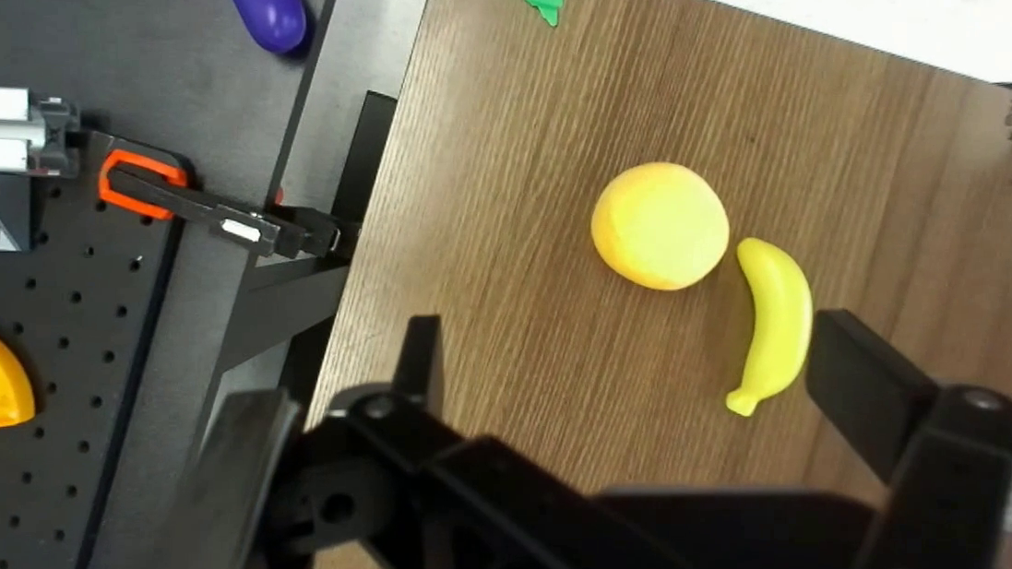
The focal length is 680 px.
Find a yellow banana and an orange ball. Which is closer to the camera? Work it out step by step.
Yellow banana: pixel (773, 326), depth ≈ 37.3 cm
Orange ball: pixel (661, 226), depth ≈ 33.6 cm
Depths: 33.6 < 37.3
Closer: orange ball
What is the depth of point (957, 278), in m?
0.393
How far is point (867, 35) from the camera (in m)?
1.071
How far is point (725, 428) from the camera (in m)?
0.399
